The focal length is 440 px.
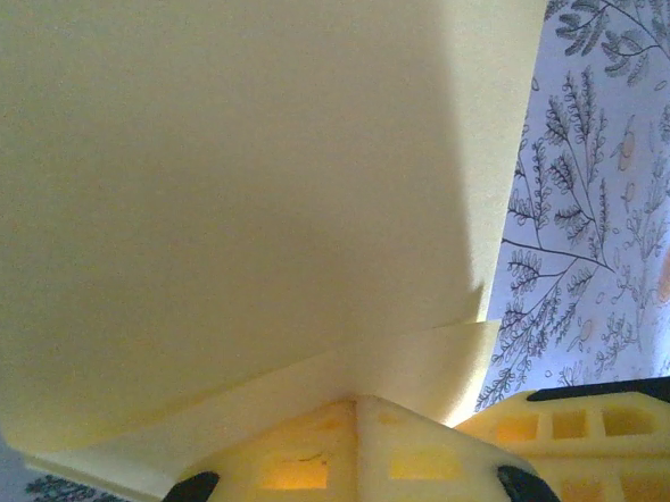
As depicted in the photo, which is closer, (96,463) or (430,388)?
(96,463)

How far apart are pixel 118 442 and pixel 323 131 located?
58 millimetres

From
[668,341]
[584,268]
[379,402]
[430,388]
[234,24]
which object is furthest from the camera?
[668,341]

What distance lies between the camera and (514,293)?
0.126 metres

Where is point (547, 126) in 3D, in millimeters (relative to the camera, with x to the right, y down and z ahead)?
(58, -34, 118)

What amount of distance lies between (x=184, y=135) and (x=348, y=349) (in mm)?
52

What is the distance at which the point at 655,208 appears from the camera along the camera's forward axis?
0.605 feet

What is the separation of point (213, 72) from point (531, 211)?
0.095m

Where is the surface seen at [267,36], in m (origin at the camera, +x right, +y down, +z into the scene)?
(-0.010, -0.031, 0.065)

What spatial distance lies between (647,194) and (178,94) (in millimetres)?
188

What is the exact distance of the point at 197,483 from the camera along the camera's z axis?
61 mm

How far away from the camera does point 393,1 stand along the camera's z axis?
0.255ft

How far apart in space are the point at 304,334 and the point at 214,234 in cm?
2.7

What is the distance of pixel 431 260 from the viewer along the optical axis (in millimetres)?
100

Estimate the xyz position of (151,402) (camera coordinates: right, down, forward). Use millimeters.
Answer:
(-28, 23, 68)

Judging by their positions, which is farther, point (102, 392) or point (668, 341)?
point (668, 341)

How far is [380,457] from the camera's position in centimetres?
6.7

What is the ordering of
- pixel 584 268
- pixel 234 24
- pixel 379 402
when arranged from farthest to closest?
pixel 584 268, pixel 379 402, pixel 234 24

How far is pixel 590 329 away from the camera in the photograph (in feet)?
0.552

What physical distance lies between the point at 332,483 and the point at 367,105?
61 mm

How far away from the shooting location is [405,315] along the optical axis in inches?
3.89

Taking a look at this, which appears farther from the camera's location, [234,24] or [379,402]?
[379,402]

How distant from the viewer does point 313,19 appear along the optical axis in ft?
0.227
